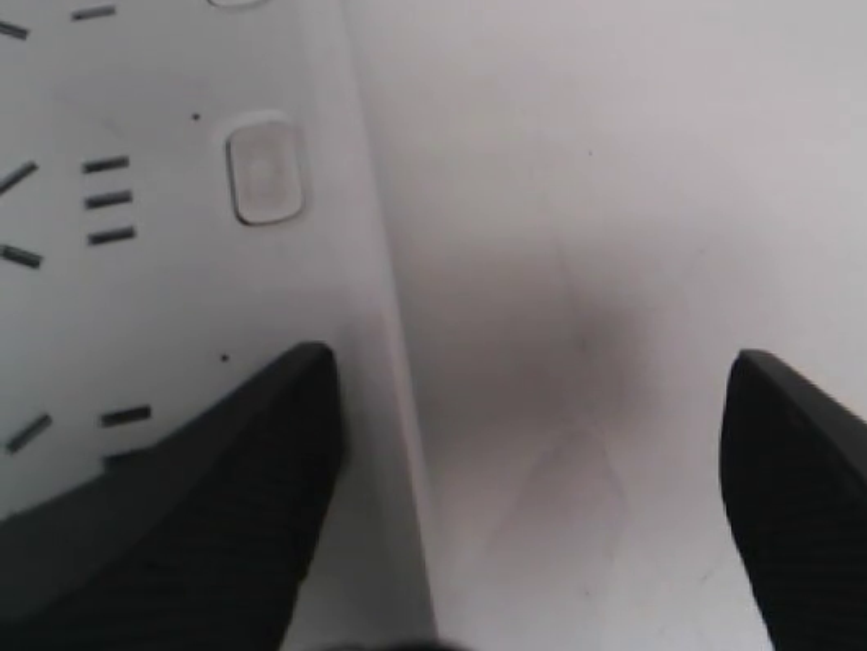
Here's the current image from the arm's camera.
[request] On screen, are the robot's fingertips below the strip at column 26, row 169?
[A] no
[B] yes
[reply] [B]
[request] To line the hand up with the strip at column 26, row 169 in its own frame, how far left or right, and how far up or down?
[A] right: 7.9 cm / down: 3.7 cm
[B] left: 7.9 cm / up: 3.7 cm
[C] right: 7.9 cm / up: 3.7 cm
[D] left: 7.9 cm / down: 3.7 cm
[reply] [B]
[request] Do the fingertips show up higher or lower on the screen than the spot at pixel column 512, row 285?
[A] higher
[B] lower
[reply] [B]
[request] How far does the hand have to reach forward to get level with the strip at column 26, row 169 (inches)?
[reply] 0.9 in
